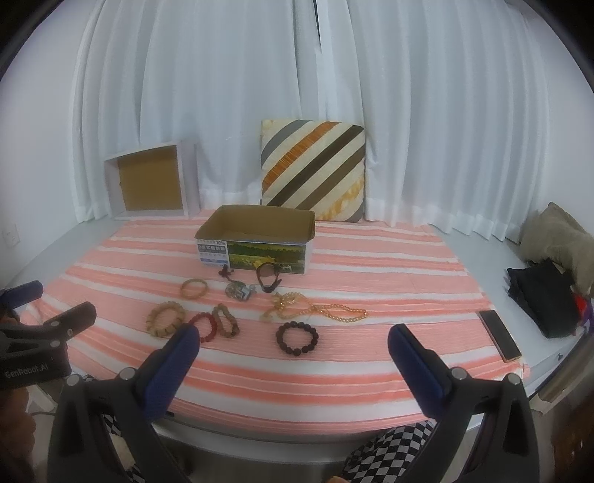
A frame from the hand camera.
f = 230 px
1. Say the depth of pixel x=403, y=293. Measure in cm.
49 centimeters
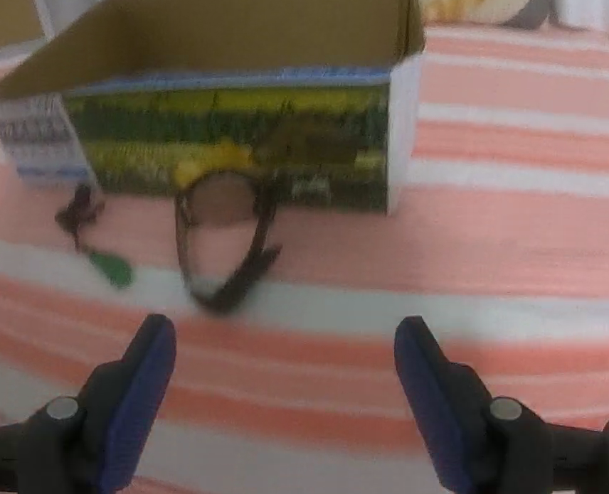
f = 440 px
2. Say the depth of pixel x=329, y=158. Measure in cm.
22 centimeters
